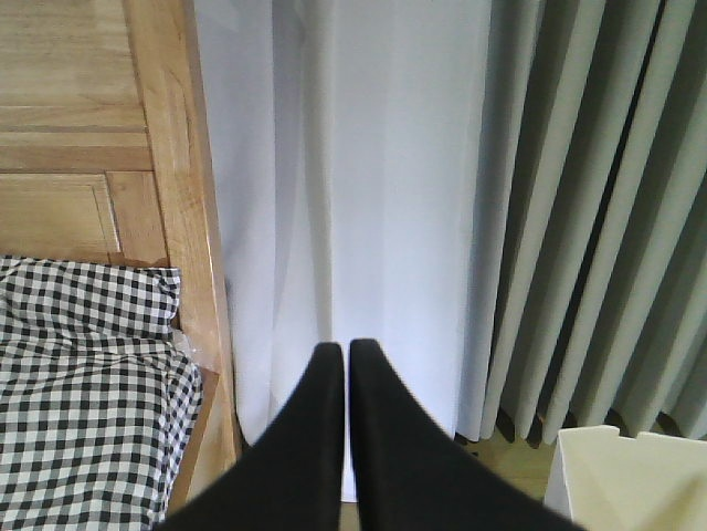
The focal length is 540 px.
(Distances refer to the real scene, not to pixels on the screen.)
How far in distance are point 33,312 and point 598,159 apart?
0.888 m

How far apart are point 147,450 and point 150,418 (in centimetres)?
3.9

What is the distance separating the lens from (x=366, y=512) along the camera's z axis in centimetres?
7.7

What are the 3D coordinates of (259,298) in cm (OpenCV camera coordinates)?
(-13.8, 9.4, 91.3)

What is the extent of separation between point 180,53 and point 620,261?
0.889m

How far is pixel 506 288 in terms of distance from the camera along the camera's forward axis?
1.051m

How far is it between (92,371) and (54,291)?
0.492ft

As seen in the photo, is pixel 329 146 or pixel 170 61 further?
pixel 329 146

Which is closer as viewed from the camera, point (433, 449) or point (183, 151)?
point (433, 449)

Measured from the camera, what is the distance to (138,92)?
676 millimetres

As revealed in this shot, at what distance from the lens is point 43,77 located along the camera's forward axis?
669 mm

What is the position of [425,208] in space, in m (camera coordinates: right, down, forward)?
(0.132, -0.052, 0.857)

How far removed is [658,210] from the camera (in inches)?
38.81

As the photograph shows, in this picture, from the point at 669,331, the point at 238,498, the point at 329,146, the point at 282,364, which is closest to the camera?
the point at 238,498

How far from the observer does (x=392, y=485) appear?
0.067m

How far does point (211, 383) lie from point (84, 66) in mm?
481

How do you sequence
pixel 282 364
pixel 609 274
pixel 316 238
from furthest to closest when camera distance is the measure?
1. pixel 609 274
2. pixel 282 364
3. pixel 316 238

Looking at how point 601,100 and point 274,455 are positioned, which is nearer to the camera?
point 274,455

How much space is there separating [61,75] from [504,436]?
1151 mm

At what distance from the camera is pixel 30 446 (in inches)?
23.12

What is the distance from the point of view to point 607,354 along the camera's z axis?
3.764 ft

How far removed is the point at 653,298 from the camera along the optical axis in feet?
3.532

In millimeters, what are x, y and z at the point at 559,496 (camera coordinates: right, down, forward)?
(255, 298, 647)
